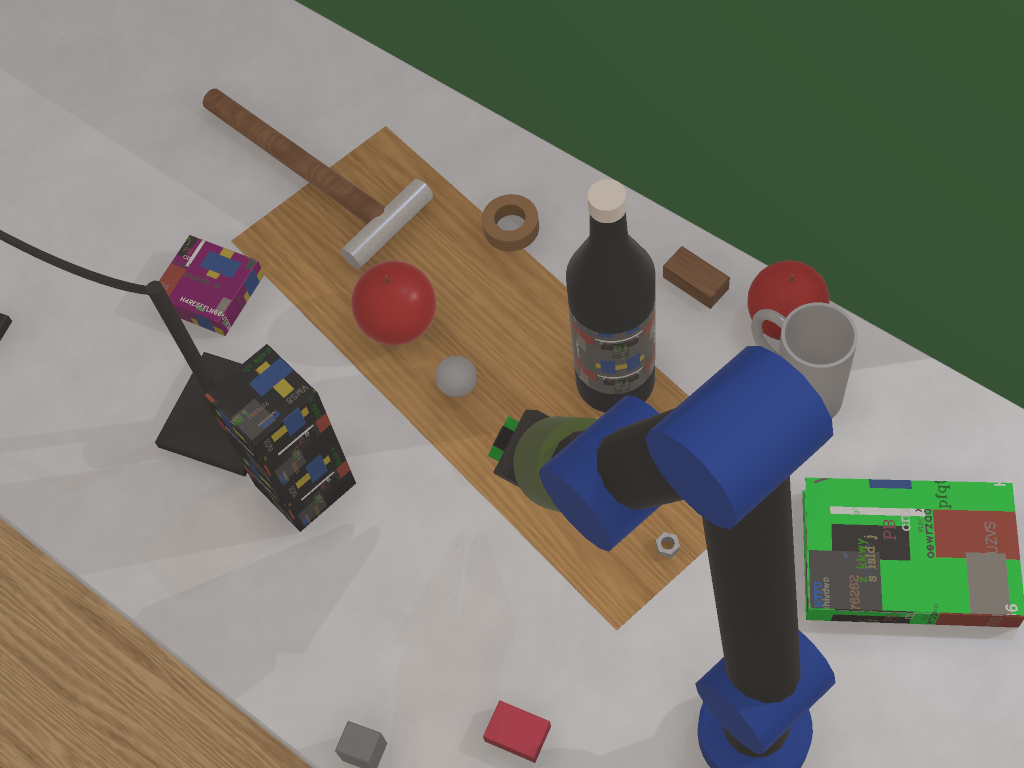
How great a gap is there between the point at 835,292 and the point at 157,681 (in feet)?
3.660

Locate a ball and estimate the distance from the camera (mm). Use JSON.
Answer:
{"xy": [456, 376], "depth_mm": 1387}

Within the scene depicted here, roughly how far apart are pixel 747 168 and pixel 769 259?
0.178m

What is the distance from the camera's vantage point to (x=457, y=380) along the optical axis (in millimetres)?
1388

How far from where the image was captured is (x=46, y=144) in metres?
1.611

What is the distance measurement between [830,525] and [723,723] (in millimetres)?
246

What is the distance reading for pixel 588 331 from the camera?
1273mm

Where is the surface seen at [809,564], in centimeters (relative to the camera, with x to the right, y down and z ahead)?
(25.8, 15.7, 128.0)

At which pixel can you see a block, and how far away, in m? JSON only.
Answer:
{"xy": [696, 277], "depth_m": 1.433}

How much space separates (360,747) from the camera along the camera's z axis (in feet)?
4.031

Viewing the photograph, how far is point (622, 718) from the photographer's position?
1.259 m

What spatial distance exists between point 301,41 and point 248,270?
32.3 cm

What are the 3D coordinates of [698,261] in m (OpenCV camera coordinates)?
(0.182, -0.120, 1.441)

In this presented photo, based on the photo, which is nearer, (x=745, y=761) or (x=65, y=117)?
(x=745, y=761)

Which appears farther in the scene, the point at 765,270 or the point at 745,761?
the point at 765,270

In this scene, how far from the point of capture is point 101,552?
4.506ft

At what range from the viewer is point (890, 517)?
1294 millimetres

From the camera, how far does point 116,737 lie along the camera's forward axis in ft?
6.945

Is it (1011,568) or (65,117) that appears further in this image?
(65,117)
